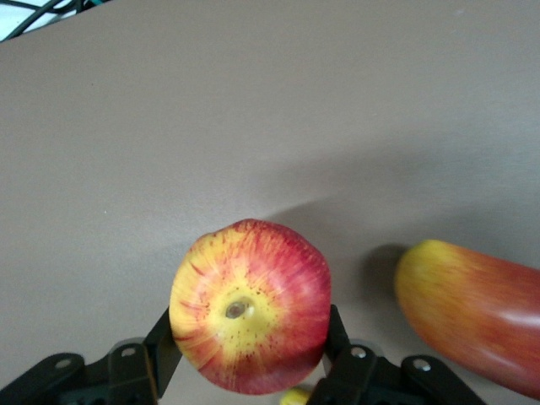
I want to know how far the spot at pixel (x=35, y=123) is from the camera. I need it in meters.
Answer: about 0.242 m
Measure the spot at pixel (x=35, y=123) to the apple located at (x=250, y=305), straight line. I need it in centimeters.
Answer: about 22.9 cm
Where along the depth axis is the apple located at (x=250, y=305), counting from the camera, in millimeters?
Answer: about 122 mm
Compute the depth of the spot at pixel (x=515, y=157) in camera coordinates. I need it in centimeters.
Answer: about 20.6 cm
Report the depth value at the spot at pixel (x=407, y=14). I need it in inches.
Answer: about 8.4 in
